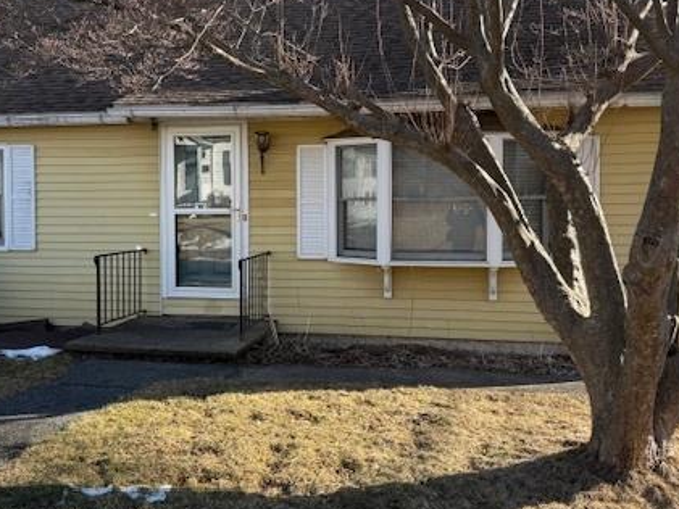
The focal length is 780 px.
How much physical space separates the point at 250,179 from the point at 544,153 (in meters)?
4.80

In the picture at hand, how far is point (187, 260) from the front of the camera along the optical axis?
8838 millimetres

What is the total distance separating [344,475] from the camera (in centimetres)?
436

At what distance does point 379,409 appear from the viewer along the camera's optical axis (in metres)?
5.75

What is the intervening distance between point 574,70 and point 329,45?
3493 millimetres

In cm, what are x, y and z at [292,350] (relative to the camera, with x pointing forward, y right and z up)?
(787, -48, -97)

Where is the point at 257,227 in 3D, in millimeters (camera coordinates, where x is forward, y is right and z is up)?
(8532, -911, 295)

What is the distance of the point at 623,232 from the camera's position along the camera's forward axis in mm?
7858

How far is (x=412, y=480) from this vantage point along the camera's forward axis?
429 centimetres

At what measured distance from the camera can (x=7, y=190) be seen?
899 cm

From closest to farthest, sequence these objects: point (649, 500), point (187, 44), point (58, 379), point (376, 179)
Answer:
1. point (649, 500)
2. point (187, 44)
3. point (58, 379)
4. point (376, 179)

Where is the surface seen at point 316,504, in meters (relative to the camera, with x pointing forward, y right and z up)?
(3.97, -0.12, -1.27)

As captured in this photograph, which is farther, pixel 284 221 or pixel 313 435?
pixel 284 221

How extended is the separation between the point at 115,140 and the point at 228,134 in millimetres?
1351

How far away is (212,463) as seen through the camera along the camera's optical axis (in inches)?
176

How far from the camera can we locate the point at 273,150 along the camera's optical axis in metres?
8.41

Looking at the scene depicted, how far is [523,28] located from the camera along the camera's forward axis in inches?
339

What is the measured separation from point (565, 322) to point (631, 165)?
12.9ft

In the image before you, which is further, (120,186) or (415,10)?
(120,186)

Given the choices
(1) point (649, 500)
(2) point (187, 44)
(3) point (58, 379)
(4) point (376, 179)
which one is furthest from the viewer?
(4) point (376, 179)

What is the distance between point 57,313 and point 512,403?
5.54 meters

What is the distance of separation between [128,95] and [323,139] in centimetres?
217
